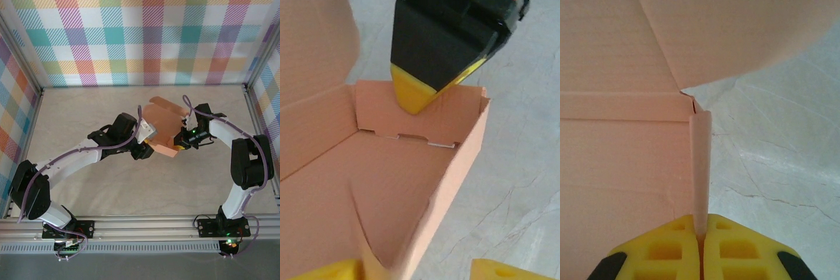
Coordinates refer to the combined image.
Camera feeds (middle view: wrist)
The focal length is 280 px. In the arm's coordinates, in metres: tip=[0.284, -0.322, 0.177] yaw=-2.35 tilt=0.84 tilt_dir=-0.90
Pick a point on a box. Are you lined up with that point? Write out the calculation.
Box: at (331, 202)
Spot straight below the gripper: (390, 278)
Gap right in the image ≈ -0.037 m
Gap up in the image ≈ 0.038 m
Image right, in the arm's axes = (cos(yaw), sin(yaw)) = (cos(-2.35), sin(-2.35)) = (-0.703, -0.711)
Image up, in the arm's axes = (-sin(yaw), cos(yaw)) = (0.711, -0.703)
Move = gap right · image right + gap up · image up = -0.037 · (-0.703, -0.711) + 0.038 · (0.711, -0.703) = (0.053, 0.000) m
New position = tip + move = (0.284, -0.322) + (0.053, 0.000) = (0.337, -0.322) m
Length of the move = √(0.053² + 0.000²) = 0.053 m
Lined up (within 0.02 m)? 0.053 ≥ 0.02, so no
